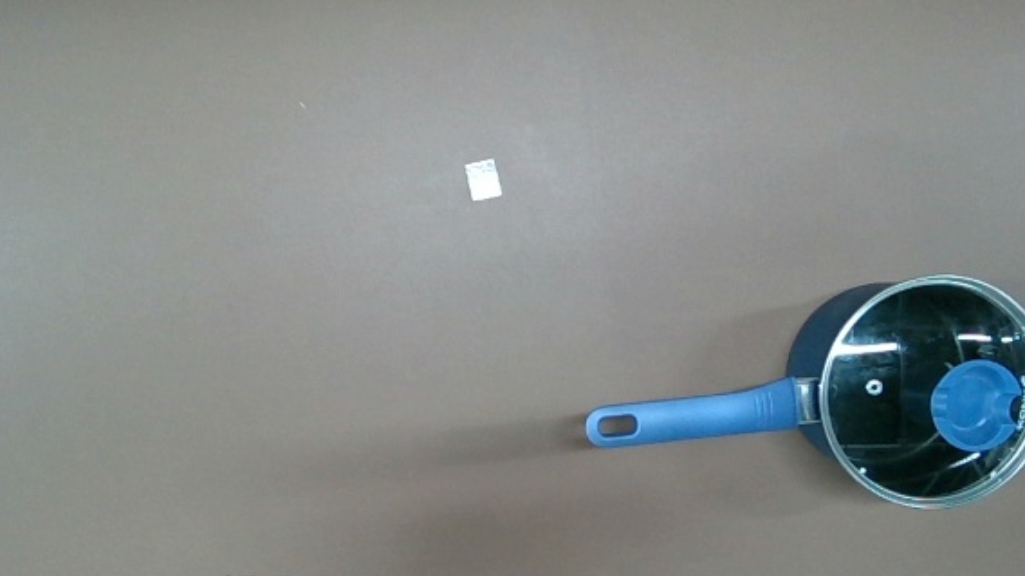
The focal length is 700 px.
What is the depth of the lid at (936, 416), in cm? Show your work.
Real size ≈ 17.0 cm
Edges: (936, 277), (936, 506)
Size in pixels = 506 - 277 = 229 px
Distance from the camera = focal length × real size / size in pixels = 700 × 17.0 / 229 = 52.0 cm
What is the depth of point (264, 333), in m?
0.586
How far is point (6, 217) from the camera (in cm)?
57.9
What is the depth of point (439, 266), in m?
0.583
